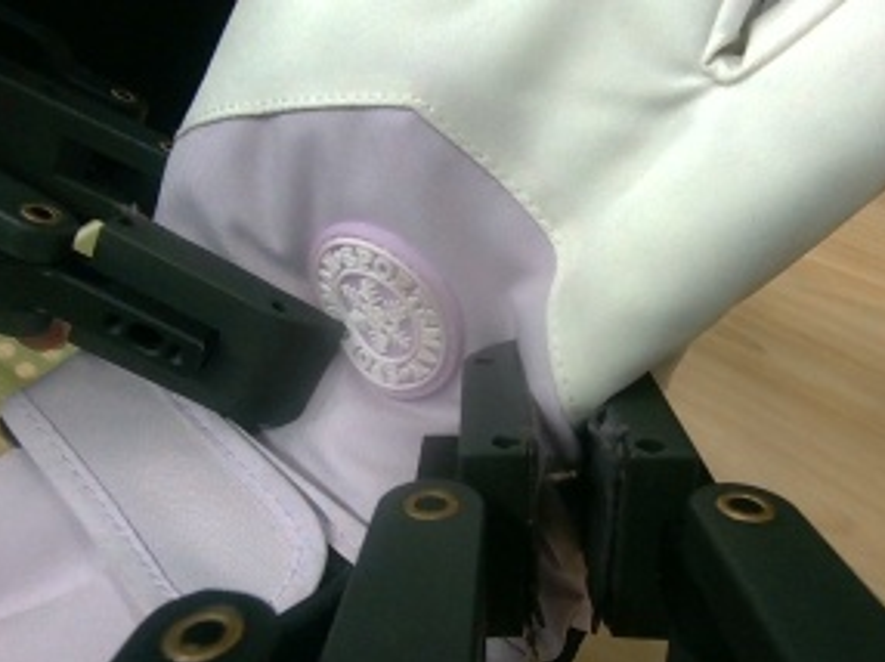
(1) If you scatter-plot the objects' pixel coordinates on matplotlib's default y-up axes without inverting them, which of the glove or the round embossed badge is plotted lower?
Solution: the glove
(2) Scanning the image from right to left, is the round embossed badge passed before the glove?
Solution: no
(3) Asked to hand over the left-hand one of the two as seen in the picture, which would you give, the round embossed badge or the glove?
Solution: the round embossed badge
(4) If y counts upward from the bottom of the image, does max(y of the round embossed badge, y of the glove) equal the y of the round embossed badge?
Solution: no
